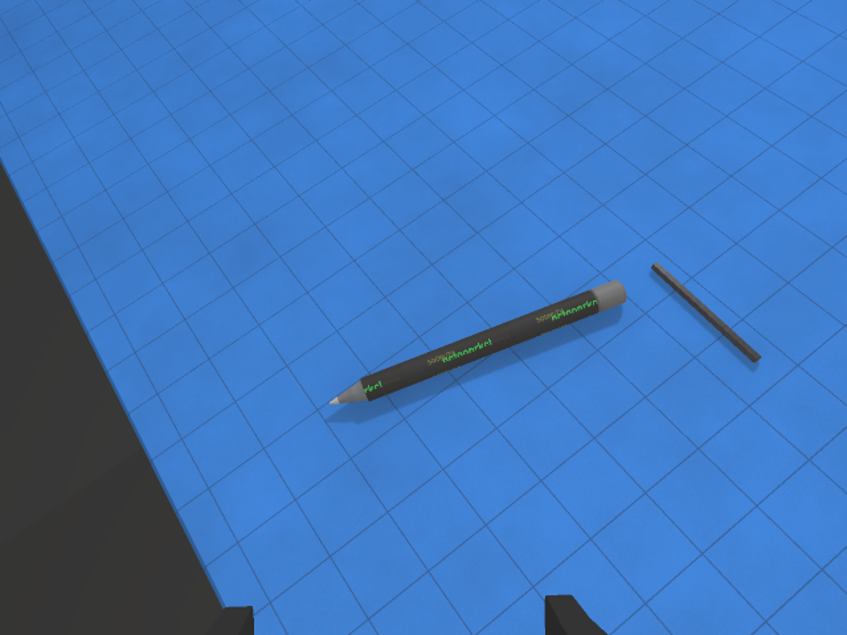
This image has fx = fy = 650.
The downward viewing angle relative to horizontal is 60 degrees.
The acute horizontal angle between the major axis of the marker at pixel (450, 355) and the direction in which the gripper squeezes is 17 degrees.
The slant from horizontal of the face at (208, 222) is 0 degrees.
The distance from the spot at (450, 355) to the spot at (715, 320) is 11.5 centimeters.
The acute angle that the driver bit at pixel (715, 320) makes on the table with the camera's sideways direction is 57 degrees.
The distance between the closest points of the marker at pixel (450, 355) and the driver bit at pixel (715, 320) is 1.9 centimeters.
